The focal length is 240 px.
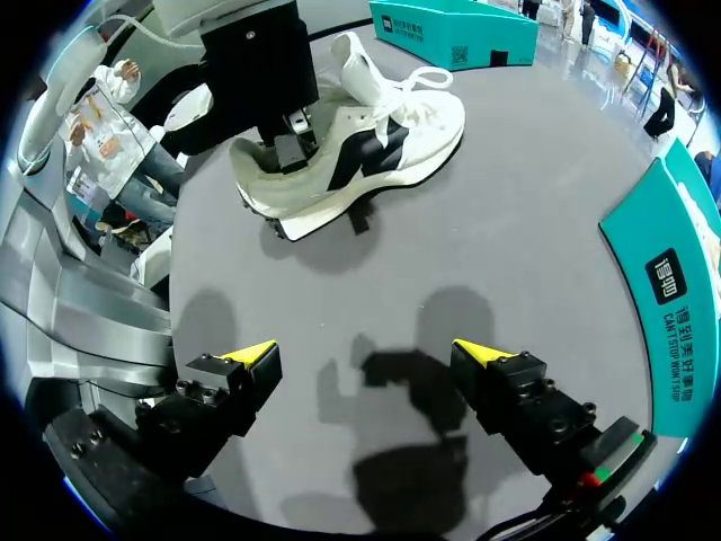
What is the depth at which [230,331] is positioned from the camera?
0.25 m

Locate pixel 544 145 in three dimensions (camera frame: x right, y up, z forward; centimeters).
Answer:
(27.2, 17.1, 24.8)

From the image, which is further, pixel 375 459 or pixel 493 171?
pixel 493 171

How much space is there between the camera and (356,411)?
192 millimetres

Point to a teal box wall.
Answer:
(676,292)

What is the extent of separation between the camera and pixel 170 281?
308 millimetres

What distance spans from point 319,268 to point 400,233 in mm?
94

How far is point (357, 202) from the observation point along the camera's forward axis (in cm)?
27.4

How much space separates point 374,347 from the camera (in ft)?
0.69

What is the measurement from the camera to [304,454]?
182 mm

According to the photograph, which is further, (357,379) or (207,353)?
(207,353)

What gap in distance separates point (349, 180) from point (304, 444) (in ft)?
0.92

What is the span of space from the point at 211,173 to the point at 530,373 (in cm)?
52.7

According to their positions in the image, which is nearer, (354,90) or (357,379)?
(354,90)

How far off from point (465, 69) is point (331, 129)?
0.42 m

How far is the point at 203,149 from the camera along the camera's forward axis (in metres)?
0.13

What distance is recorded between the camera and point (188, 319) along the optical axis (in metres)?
0.27

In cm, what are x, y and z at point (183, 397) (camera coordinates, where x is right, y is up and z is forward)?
(-5.7, -4.4, 5.0)
